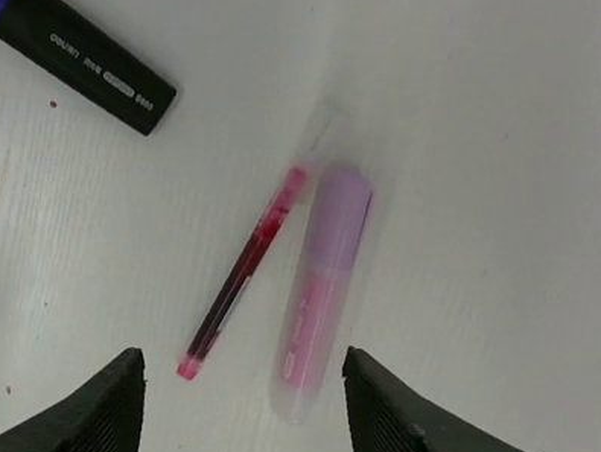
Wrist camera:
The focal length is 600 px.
In this image, the spot at [178, 270] is behind the spot at [365, 407] by roughly 15.1 cm.
The spot at [177, 411] and the spot at [44, 216] are 11.3 cm apart.
In the depth comparison of the spot at [44, 216] and the spot at [492, 361], the closer one is the spot at [44, 216].
In this image, the depth of the spot at [438, 292] is roughly 29.2 cm.
The spot at [99, 168] sits 26.1 cm from the camera.
